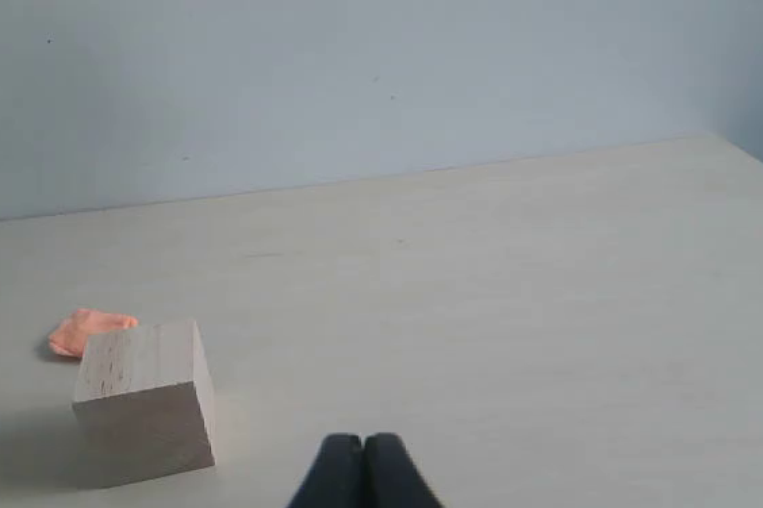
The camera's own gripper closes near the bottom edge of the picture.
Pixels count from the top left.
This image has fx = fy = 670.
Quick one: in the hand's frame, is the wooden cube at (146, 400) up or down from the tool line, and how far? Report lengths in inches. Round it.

Shift 4 inches down.

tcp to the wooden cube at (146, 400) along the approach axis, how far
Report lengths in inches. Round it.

About 8 inches, forward only.

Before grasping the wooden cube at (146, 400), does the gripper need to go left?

yep

